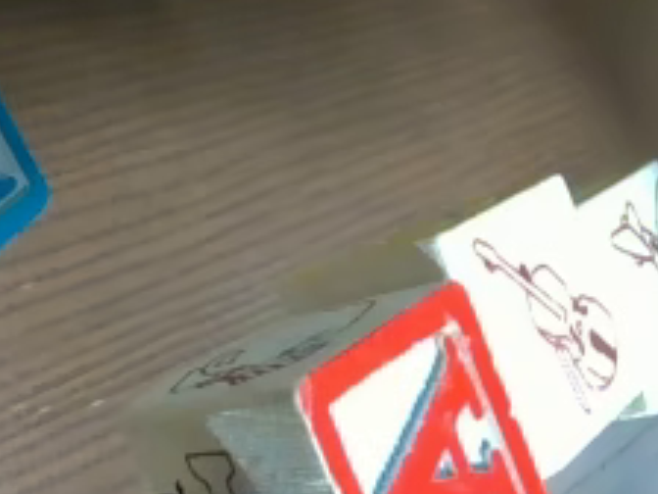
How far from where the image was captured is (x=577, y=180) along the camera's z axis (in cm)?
37.3

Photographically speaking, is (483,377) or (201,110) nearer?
(483,377)

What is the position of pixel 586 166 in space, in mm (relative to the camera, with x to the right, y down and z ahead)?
(96, -31, 376)

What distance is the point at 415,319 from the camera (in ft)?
0.328

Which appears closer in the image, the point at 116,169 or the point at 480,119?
the point at 116,169

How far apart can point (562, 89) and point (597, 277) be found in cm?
22.9

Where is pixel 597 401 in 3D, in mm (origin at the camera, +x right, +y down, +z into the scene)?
(36, 21, 136)

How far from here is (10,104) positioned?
0.178 meters

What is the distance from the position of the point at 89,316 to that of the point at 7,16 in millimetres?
63

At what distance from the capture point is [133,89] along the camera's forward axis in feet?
0.659

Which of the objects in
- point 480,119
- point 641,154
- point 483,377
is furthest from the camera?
point 641,154

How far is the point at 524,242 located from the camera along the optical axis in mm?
130

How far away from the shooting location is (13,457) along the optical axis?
7.29 inches

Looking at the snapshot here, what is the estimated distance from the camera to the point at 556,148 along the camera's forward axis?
1.173ft

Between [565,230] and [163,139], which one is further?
[163,139]

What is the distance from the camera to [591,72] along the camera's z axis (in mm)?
375

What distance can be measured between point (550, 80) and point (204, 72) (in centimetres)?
17.1

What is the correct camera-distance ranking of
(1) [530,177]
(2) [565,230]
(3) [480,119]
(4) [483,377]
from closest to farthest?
1. (4) [483,377]
2. (2) [565,230]
3. (3) [480,119]
4. (1) [530,177]

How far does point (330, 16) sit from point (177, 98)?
0.194ft

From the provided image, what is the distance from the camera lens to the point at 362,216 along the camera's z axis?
0.269m

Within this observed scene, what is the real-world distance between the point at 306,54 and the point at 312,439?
171 mm

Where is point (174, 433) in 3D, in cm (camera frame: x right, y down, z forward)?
(-1.7, 2.0, 10.1)

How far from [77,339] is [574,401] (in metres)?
0.106
